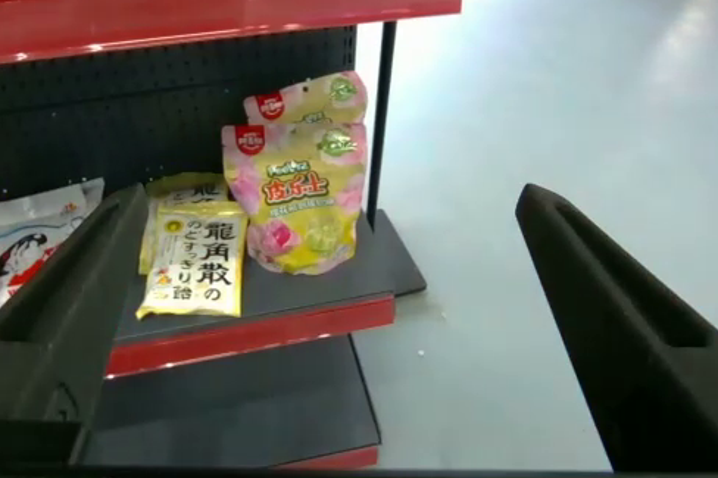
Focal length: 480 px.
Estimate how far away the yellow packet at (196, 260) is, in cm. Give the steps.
Physical span ~ 11.7 cm
Edges: (155, 257), (241, 264)
Span in pixels = sqrt((241 - 155)**2 + (264 - 257)**2) = 86 px
Distance = focal length * physical span / span in pixels = 480 * 11.7 / 86 = 65.3 cm
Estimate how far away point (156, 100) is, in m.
0.700
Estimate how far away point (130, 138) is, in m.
0.736
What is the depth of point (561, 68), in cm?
186.7
